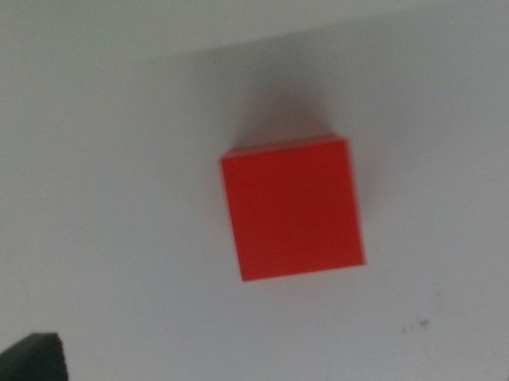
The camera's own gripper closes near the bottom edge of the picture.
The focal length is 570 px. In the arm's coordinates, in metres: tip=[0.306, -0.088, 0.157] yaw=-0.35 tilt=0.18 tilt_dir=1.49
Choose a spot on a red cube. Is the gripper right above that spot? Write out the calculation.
Red cube: at (291, 196)
Spot straight below the gripper: (290, 248)
Gap right in the picture ≈ 0.001 m
Gap up in the picture ≈ 0.021 m
Picture right, in the arm's axes = (cos(yaw), sin(yaw)) = (cos(-0.35), sin(-0.35)) = (0.939, -0.343)
Picture up, in the arm's axes = (-sin(yaw), cos(yaw)) = (0.343, 0.939)
Move = gap right × picture right + gap up × picture up = 0.001 × (0.939, -0.343) + 0.021 × (0.343, 0.939) = (0.008, 0.019) m
New position = tip + move = (0.306, -0.088) + (0.008, 0.019) = (0.314, -0.069) m
Distance to move = √(0.008² + 0.019²) = 0.021 m
Lined up (within 0.02 m)? 0.021 ≥ 0.02, so no
